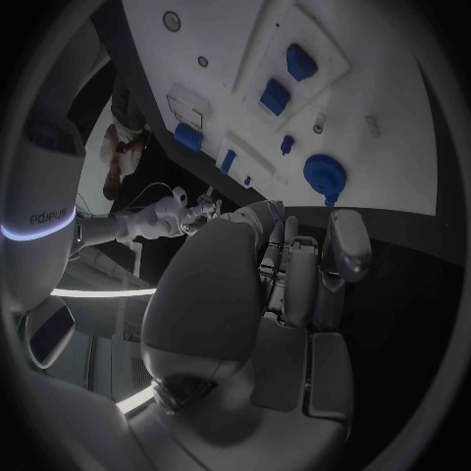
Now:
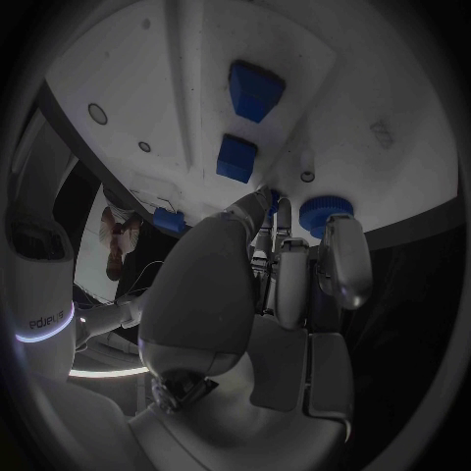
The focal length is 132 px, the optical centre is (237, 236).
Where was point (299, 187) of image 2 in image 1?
[310, 138]
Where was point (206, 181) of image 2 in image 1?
[242, 107]
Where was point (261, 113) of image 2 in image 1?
[300, 77]
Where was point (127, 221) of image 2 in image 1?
[130, 142]
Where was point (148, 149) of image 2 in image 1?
[205, 64]
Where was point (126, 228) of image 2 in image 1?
[128, 148]
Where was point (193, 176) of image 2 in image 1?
[231, 101]
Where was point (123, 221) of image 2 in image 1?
[127, 141]
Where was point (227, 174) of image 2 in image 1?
[267, 103]
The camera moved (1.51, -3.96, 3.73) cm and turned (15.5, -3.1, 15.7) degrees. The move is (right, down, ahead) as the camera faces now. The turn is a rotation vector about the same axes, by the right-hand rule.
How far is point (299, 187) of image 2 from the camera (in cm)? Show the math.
Match in image 1: (310, 138)
Lens distortion: too large to triangulate
Estimated depth ≈ 10.4 cm
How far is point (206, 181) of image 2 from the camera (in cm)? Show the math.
Match in image 1: (242, 107)
Lens distortion: too large to triangulate
Estimated depth ≈ 11.8 cm
